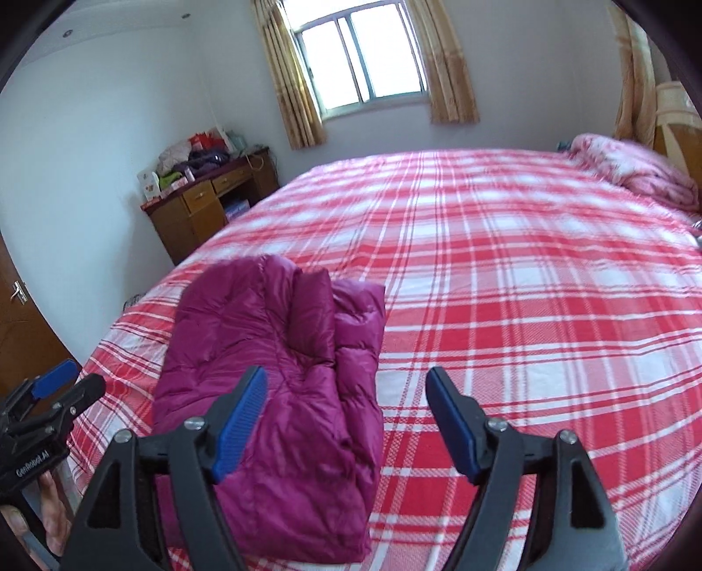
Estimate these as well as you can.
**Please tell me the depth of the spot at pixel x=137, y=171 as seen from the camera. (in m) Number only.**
1.50

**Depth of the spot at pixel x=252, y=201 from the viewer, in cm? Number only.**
218

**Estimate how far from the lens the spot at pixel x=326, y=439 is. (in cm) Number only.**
14

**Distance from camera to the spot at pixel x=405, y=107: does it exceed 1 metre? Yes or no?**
yes

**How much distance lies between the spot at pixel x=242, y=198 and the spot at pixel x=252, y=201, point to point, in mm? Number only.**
98

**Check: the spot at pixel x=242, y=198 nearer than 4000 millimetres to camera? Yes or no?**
yes

